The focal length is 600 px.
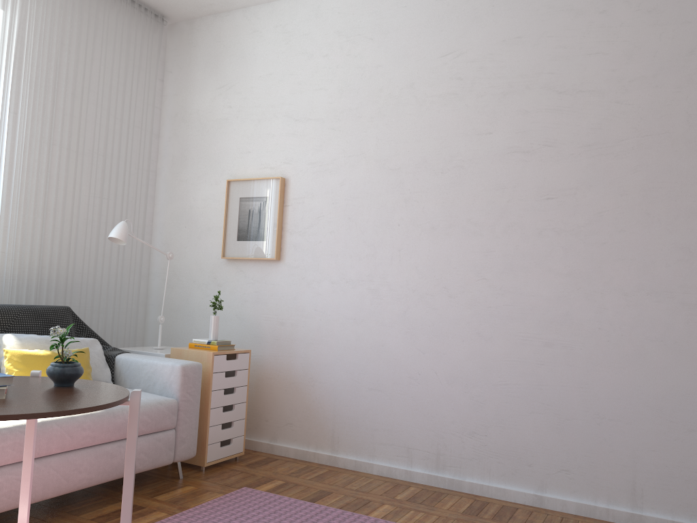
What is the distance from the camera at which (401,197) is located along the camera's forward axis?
346 cm

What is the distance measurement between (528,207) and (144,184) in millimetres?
2563

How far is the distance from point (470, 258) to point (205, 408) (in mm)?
1643

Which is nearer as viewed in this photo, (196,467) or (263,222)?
(196,467)

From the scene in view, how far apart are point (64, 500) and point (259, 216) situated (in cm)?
193

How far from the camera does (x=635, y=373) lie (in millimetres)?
2845

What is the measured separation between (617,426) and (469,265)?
106cm

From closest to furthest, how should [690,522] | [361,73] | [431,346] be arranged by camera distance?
[690,522]
[431,346]
[361,73]

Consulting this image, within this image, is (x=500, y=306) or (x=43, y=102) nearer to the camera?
(x=500, y=306)

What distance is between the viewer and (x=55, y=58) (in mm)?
3507

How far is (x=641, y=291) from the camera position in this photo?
286 centimetres

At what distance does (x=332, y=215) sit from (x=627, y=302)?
1698mm

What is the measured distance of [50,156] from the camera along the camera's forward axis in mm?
3498

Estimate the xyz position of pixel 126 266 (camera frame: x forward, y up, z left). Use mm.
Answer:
(4037, 36, 1482)

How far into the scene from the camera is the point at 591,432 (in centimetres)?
291

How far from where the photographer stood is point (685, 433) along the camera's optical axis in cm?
273

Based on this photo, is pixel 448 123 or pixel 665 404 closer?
pixel 665 404

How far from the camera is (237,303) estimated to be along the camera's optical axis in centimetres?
394

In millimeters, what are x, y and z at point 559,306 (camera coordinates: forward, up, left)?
(3024, -170, -1055)

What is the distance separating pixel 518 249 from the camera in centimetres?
314

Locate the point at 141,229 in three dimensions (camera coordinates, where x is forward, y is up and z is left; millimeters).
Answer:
(4133, 289, 1419)

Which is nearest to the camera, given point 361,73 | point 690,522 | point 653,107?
point 690,522

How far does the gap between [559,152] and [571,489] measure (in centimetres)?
167
